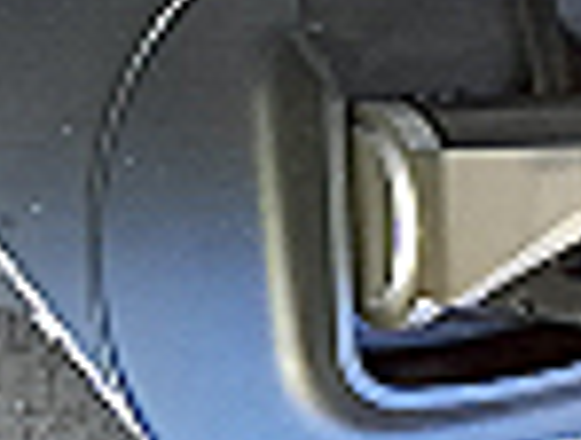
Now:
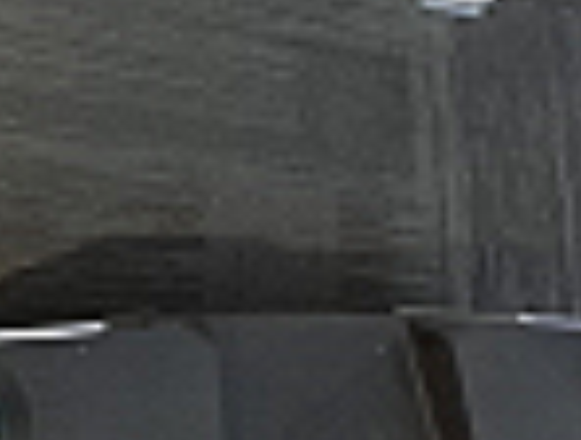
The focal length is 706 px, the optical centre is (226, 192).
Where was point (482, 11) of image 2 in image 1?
out of view
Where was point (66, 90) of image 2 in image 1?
out of view
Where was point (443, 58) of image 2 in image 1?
out of view
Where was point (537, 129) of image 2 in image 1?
out of view
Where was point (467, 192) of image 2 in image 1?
out of view
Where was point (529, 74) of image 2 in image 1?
out of view
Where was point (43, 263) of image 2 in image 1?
out of view
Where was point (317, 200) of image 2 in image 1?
out of view
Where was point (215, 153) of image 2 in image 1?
out of view
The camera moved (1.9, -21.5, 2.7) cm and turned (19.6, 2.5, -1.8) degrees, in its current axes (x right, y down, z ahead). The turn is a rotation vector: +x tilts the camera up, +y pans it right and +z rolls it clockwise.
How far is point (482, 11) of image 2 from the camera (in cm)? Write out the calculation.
In image 1: out of view, so can't triangulate
Depth by eye ≈ 102.8 cm
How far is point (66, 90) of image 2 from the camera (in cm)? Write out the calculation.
In image 1: out of view, so can't triangulate
Depth by eye ≈ 77.7 cm
